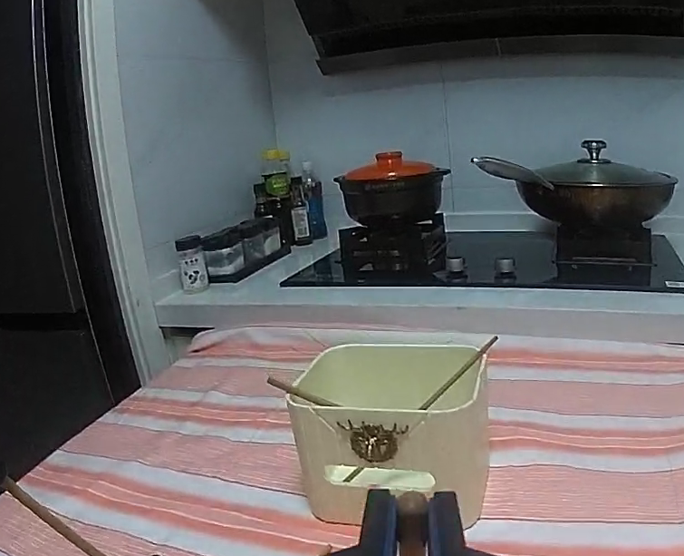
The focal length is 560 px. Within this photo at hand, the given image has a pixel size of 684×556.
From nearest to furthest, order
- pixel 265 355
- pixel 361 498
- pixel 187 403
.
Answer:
1. pixel 361 498
2. pixel 187 403
3. pixel 265 355

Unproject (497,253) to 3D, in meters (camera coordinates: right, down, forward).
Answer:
(0.315, -0.054, 1.104)

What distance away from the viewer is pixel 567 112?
1.222 m

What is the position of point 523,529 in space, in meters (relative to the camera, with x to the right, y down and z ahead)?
(0.153, 0.213, 0.424)

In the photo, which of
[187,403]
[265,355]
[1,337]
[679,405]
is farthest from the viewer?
[1,337]

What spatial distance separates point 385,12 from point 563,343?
853 mm

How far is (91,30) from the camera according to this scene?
90.9cm

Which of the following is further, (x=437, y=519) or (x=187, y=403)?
(x=187, y=403)

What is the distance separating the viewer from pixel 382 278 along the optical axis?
103.2 cm

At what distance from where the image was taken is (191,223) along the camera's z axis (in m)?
1.204

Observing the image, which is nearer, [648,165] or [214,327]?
[214,327]

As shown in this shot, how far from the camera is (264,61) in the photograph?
4.819 ft

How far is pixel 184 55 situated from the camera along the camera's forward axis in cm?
116.5

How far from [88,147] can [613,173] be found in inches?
38.41

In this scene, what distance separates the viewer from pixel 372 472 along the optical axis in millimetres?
445

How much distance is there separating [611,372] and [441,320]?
278 millimetres

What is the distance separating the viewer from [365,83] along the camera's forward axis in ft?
4.610

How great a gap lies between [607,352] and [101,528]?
0.686 meters

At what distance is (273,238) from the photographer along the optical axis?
1.343 meters

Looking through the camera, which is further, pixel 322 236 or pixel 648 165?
pixel 322 236

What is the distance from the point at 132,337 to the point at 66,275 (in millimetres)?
231

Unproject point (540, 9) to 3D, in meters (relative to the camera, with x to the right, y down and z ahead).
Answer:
(0.404, -0.595, 1.051)

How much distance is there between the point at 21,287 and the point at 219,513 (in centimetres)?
100.6
